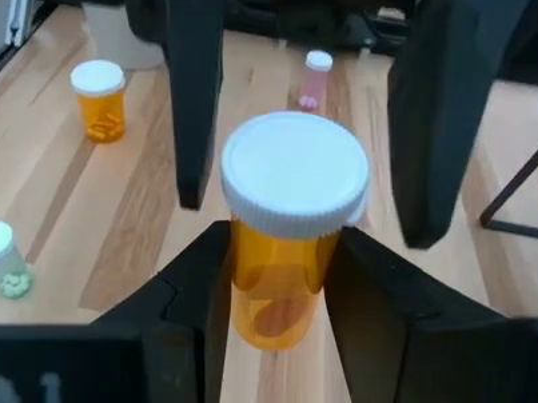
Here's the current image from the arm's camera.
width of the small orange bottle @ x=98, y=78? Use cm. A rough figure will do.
4
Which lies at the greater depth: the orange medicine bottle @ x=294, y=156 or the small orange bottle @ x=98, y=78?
small orange bottle
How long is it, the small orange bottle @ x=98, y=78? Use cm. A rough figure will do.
8
